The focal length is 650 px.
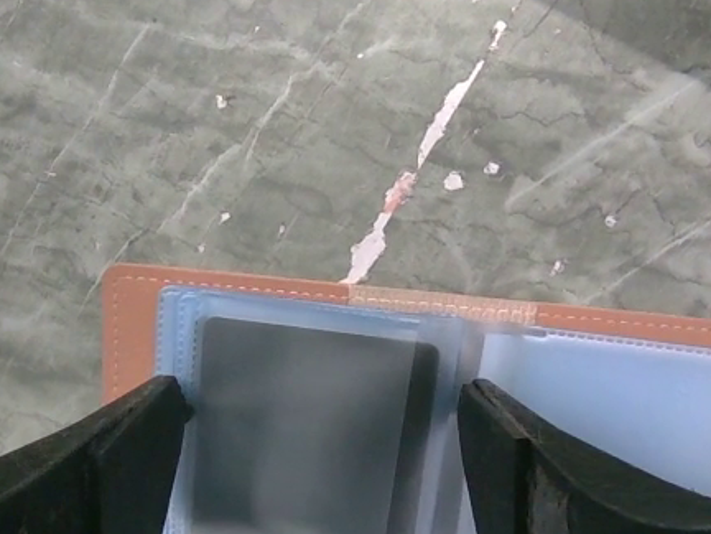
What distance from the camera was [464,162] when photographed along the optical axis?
0.145 m

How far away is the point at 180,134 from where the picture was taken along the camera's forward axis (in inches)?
5.78

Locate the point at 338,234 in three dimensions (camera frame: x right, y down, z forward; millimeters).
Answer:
(-4, -7, 149)

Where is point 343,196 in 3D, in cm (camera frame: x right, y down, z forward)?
(-0.3, -1.6, 14.7)

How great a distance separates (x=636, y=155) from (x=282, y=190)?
3.06 inches

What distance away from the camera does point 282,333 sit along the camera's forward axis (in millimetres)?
148

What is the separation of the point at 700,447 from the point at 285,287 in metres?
0.102

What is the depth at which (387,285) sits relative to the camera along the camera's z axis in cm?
15.1

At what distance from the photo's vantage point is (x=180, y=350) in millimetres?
151

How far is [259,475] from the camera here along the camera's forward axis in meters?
0.153

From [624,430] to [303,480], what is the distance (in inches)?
2.95

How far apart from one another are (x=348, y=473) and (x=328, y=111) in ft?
0.273

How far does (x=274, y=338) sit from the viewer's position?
0.485 feet

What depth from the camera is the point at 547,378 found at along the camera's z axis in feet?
0.475

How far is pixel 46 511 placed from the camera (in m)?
0.081

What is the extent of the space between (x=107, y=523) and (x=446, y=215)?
9.3cm

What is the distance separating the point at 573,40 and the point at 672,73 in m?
0.022

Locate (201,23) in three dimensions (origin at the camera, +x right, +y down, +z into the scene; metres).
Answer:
(-0.033, -0.052, 0.142)
